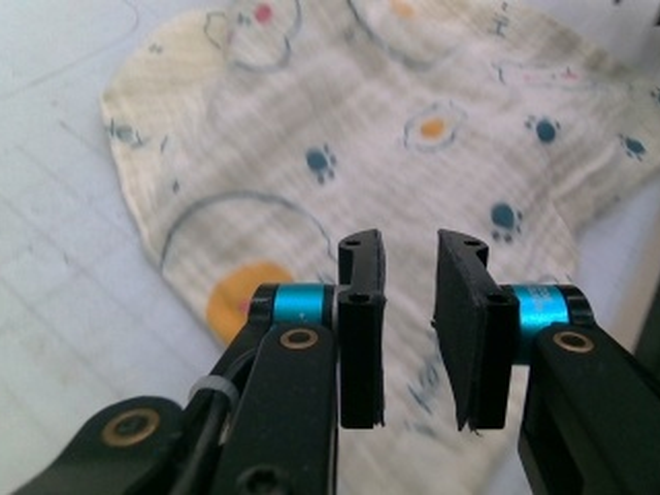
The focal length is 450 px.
pixel (302,316) ↔ pixel (607,42) distance (cm): 32
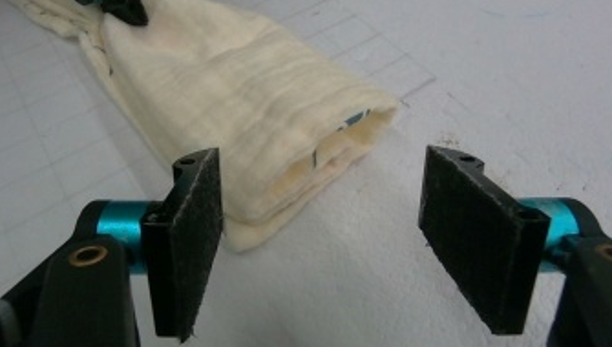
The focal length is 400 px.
pixel (552,161) ↔ pixel (411,75) distance (cm): 7
